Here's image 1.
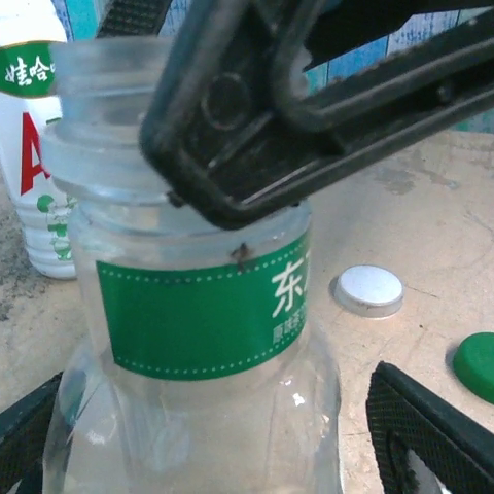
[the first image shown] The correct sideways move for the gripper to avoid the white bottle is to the right.
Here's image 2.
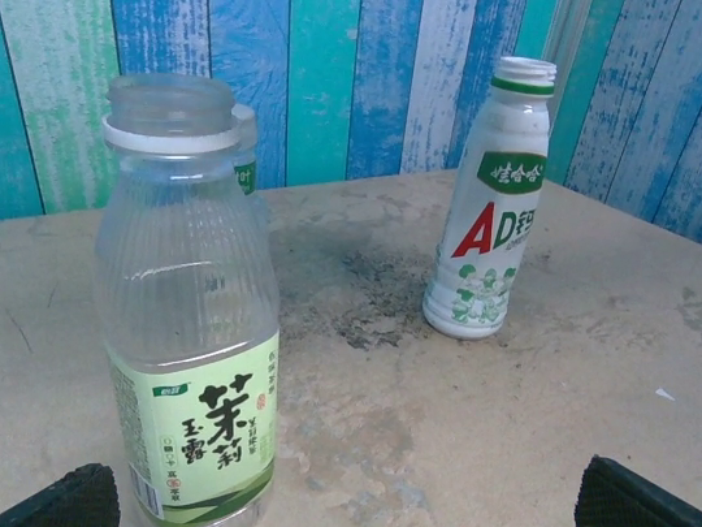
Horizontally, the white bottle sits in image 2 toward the right.
